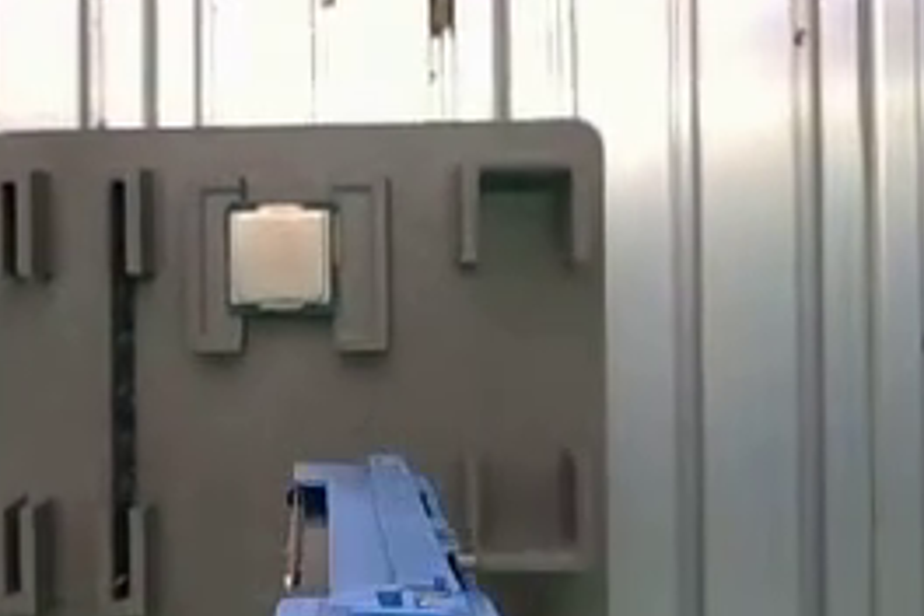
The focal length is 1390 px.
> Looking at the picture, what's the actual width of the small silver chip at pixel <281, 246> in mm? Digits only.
33
